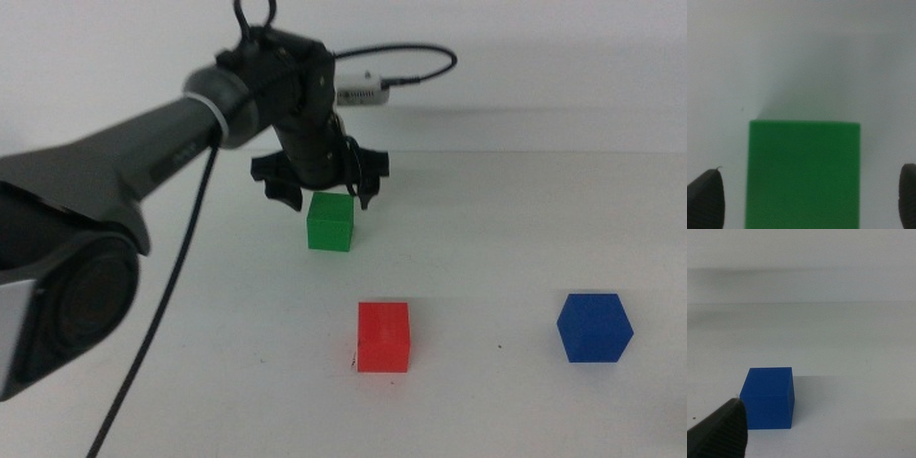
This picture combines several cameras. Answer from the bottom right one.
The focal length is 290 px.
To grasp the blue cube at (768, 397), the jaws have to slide left.
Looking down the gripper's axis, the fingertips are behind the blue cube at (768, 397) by 6.0 inches.
